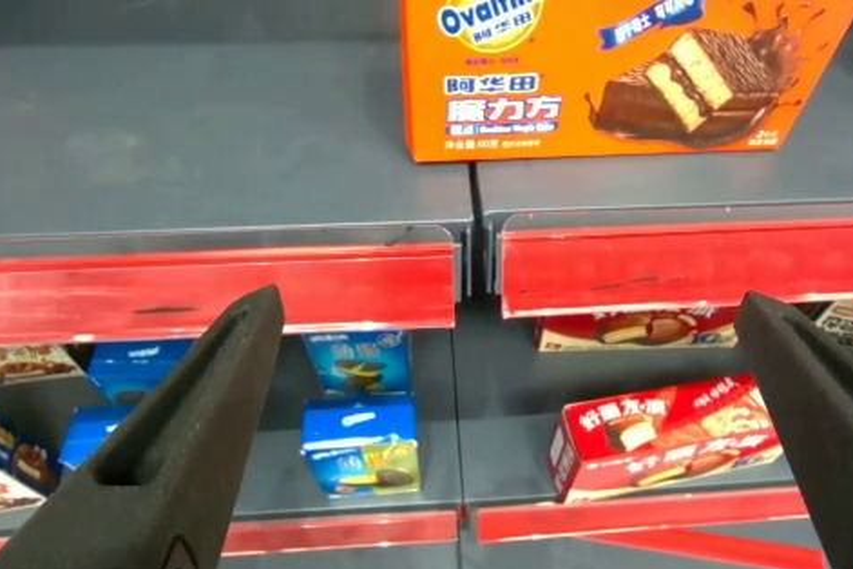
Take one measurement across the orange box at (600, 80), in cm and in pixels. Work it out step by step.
Physical size ≈ 17.7 cm
Opposite edges: (404, 80), (817, 80)
Apparent size = 817 - 404 = 413 px
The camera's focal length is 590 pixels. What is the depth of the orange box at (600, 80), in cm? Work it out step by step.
Distance from the camera = focal length * physical size / apparent size = 590 * 17.7 / 413 = 25.3 cm
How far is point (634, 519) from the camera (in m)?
0.61
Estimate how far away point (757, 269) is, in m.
0.27
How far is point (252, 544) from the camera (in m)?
0.59
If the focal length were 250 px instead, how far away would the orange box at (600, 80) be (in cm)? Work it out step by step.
Distance from the camera = focal length * physical size / apparent size = 250 * 17.7 / 413 = 10.7 cm
